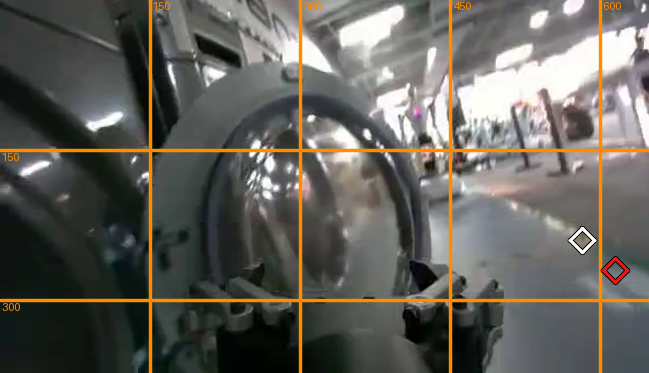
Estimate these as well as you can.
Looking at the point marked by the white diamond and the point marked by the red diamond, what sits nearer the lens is the point marked by the red diamond.
